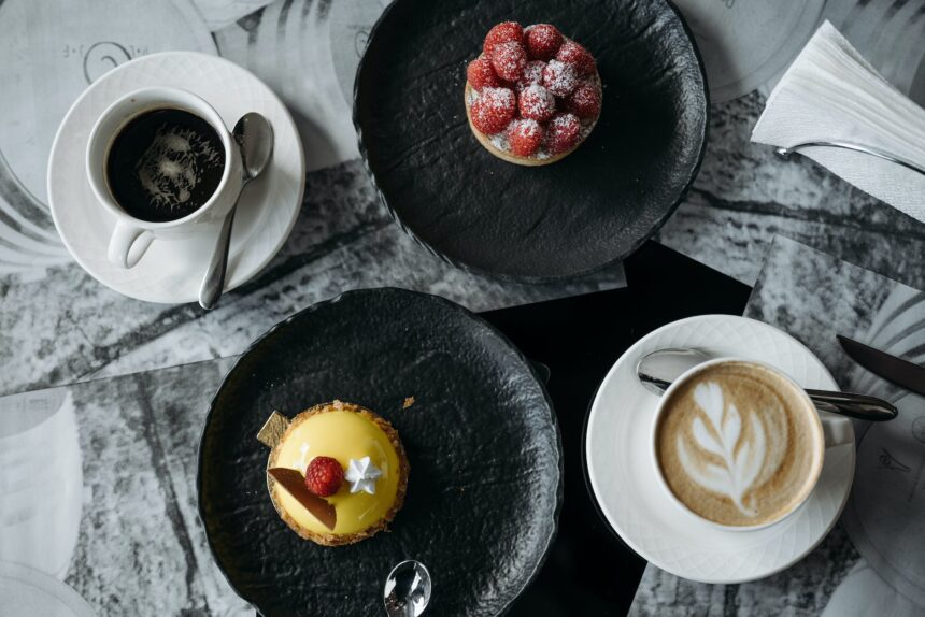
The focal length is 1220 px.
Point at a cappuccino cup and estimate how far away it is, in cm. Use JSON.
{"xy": [740, 444], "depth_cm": 65.6}
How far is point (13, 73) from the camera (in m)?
0.774
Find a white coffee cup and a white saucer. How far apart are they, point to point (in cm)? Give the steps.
White coffee cup: at (824, 438), depth ~ 65.5 cm
White saucer: at (641, 483), depth ~ 69.2 cm
Difference across the image ~ 9.8 cm
Depth difference = 69.2 - 65.5 = 3.7 cm
Total distance = sqrt(difference across the image**2 + depth difference**2) = sqrt(9.8**2 + 3.7**2) = 10.5 cm
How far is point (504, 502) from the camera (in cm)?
71.5
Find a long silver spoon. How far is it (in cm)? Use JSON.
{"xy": [823, 400], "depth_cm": 68.2}
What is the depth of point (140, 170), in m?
0.706
